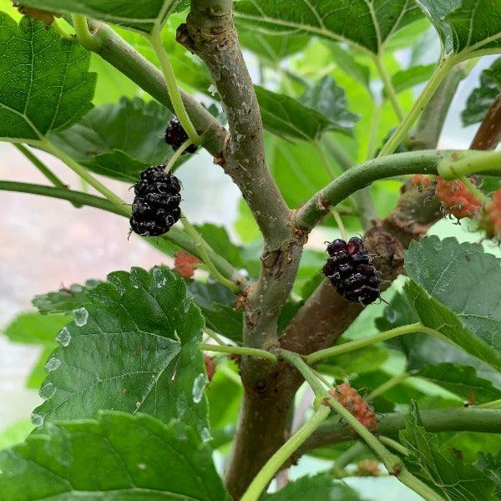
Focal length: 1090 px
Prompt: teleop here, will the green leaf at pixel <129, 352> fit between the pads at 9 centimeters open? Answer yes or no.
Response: yes

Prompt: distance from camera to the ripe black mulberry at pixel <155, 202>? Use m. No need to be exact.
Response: The ripe black mulberry at pixel <155, 202> sits about 0.33 meters away.

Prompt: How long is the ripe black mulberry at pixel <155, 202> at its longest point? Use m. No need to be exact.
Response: I'd put the ripe black mulberry at pixel <155, 202> at 0.02 meters.

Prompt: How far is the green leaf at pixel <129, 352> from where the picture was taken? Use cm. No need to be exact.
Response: Close to 33 centimeters.

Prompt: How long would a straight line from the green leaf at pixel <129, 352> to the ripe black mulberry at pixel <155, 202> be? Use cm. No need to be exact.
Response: About 5 centimeters, straight-line.

